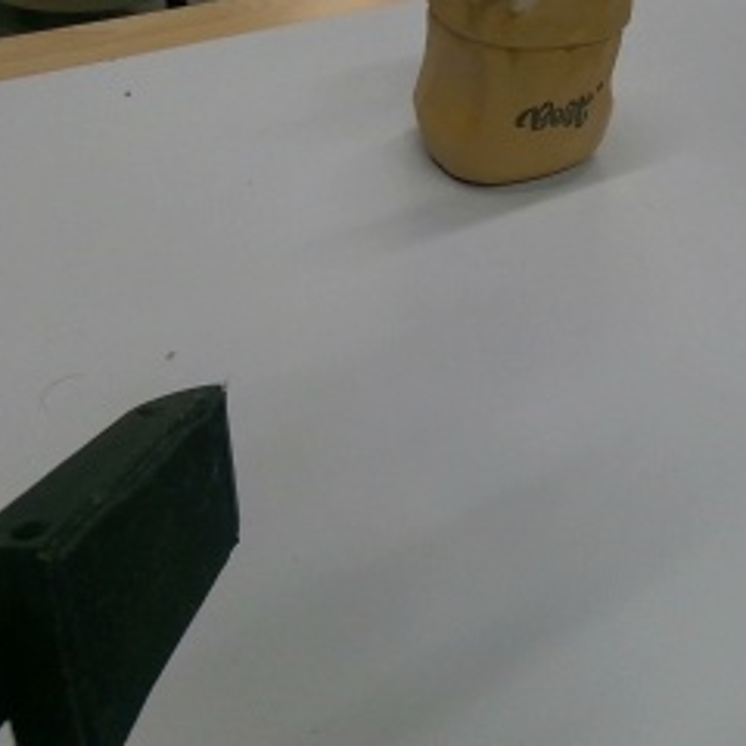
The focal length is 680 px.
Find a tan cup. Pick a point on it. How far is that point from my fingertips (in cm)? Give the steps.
Where the fingertips would meet: pixel (521, 417), depth ≈ 11.4 cm
Tan cup: pixel (514, 101), depth ≈ 25.5 cm
Forward = object depth - fingertip depth = 25.5 - 11.4 = 14.1 cm
Right of the fingertips ≈ 0.9 cm
Down from the fingertips ≈ -11.0 cm
Distance = √(forward² + right² + down²) = √(14.1² + 0.9² + (-11.0)²) = 17.9 cm
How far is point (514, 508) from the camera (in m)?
0.191
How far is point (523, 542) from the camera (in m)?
0.185
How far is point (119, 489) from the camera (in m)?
0.068
